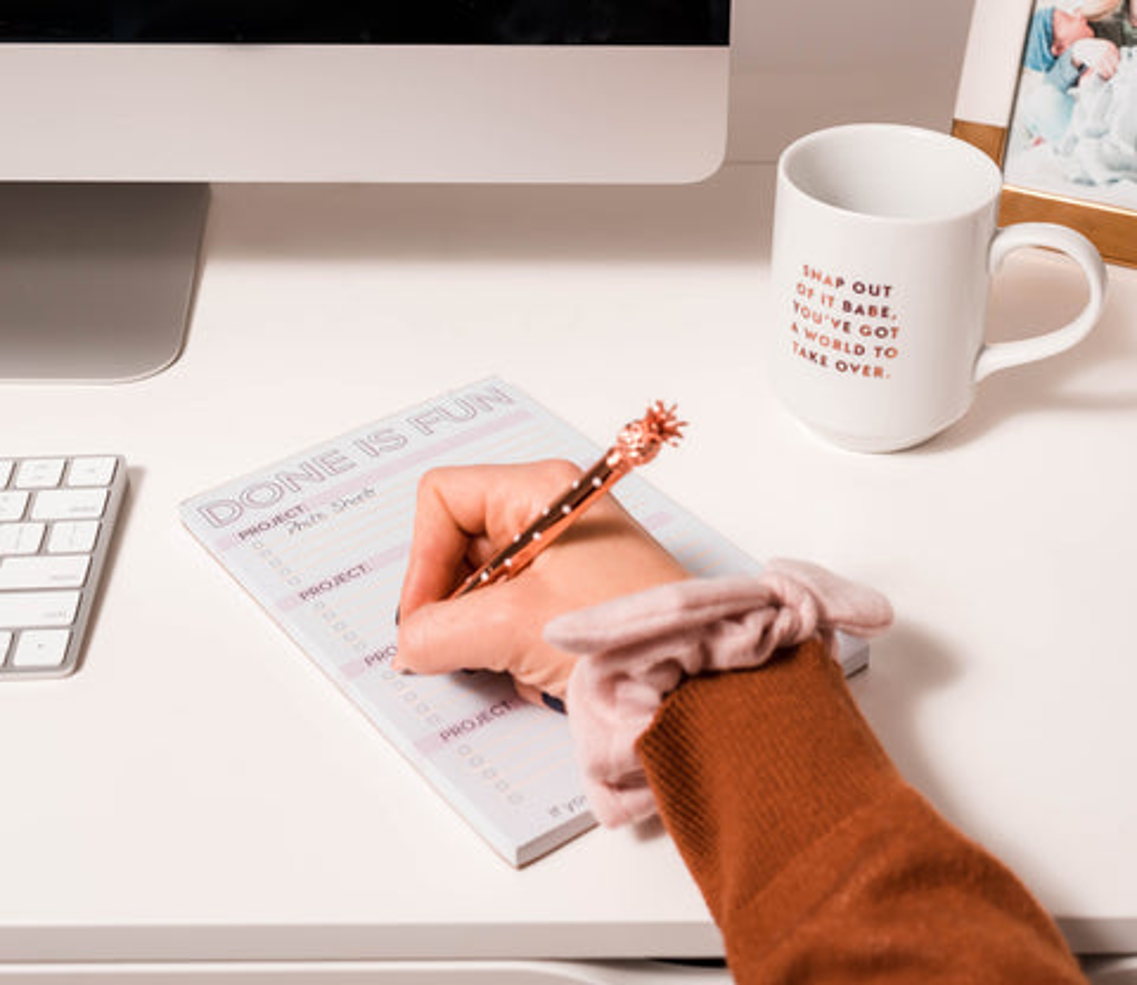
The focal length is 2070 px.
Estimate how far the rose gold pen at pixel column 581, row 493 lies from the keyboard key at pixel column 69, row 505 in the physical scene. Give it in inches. 8.0 in
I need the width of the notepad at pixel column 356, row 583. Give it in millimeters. 136 mm
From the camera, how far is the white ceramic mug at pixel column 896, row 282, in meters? 0.724 m
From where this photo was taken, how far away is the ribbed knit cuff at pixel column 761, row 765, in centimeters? 58.5 cm
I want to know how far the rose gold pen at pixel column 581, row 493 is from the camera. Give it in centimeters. 64.2 cm
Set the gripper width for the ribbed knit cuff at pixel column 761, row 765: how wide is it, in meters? 0.064 m
